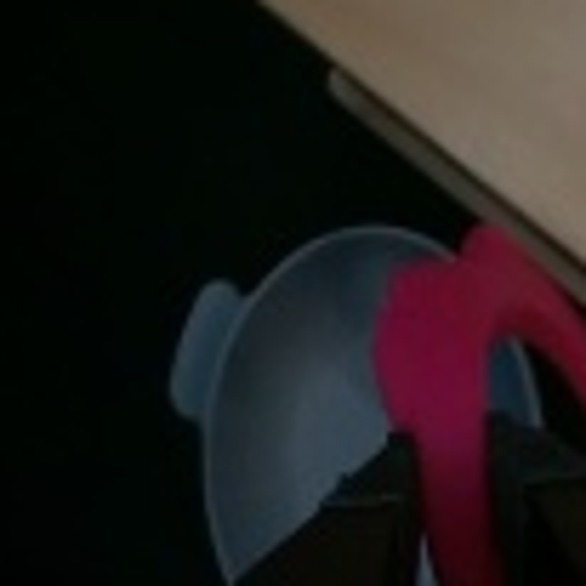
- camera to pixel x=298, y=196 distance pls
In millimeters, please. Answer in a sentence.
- The distance from the camera to pixel x=298, y=196 is 372 millimeters.
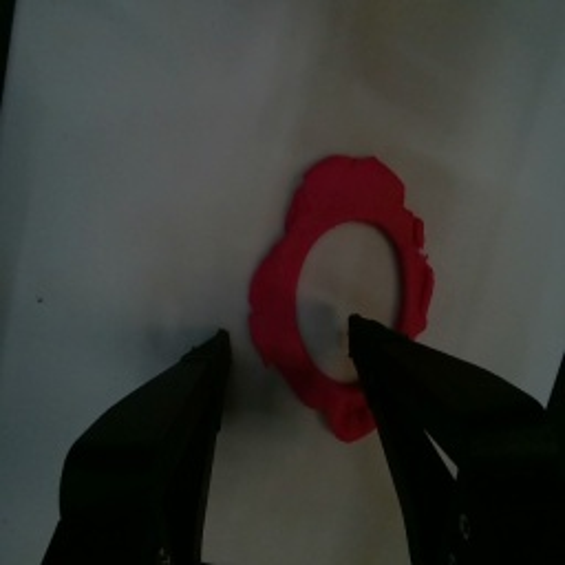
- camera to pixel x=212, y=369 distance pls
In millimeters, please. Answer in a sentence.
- The distance from the camera to pixel x=212, y=369 is 117 millimeters.
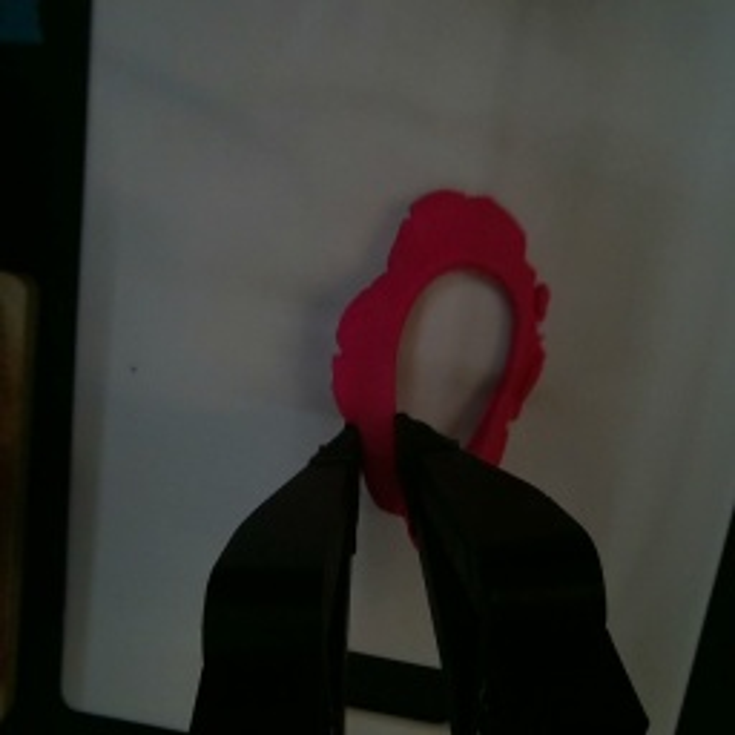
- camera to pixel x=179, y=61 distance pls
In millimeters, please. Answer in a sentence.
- The distance from the camera to pixel x=179, y=61 is 162 millimeters.
